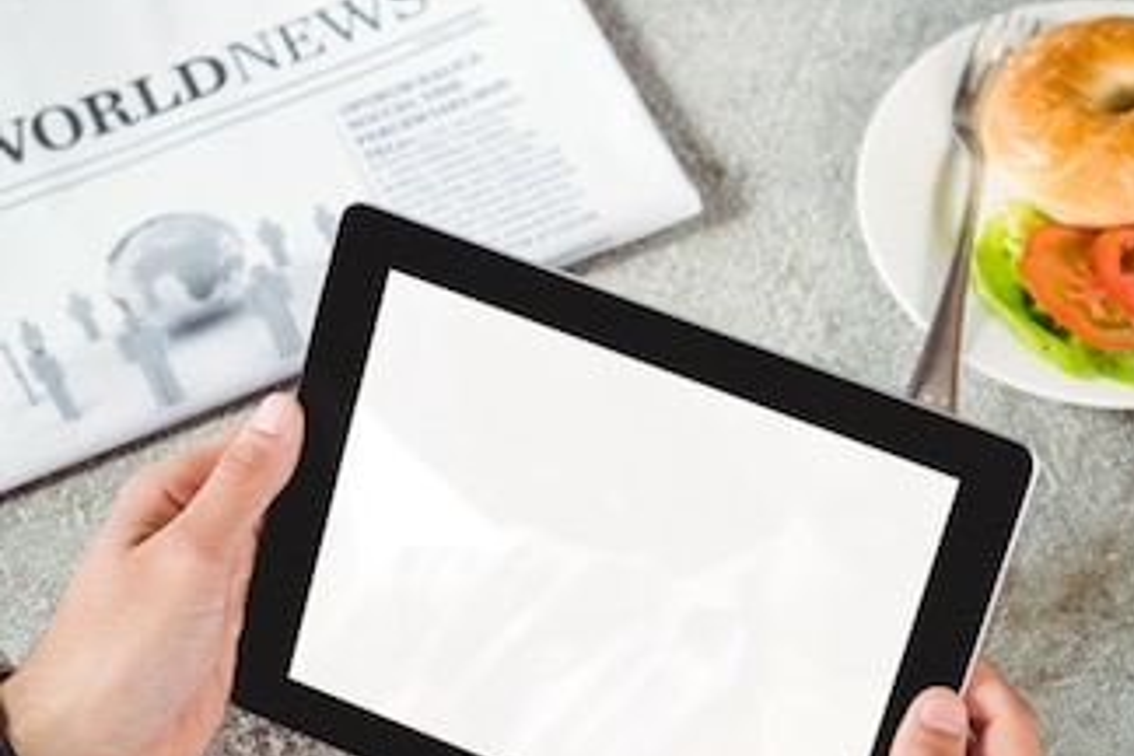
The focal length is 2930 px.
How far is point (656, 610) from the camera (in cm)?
103.6
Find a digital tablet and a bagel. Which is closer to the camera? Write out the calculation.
Digital tablet: at (614, 565), depth ~ 103.8 cm
Bagel: at (1111, 120), depth ~ 116.6 cm
Depths: 103.8 < 116.6
Closer: digital tablet
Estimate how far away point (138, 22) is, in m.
1.27
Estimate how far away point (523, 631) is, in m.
1.04
